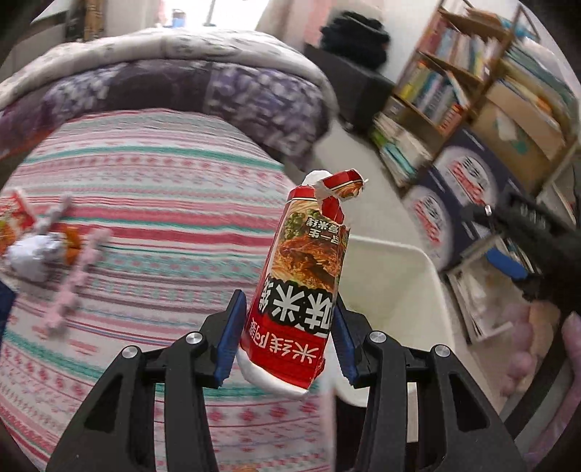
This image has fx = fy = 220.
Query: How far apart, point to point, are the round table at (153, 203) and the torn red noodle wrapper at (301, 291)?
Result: My estimate is 24.1cm.
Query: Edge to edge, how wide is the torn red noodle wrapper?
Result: Something like 3.6cm.
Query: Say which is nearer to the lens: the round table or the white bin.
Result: The round table is closer to the camera.
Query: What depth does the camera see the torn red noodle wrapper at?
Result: Somewhere near 9.5cm.
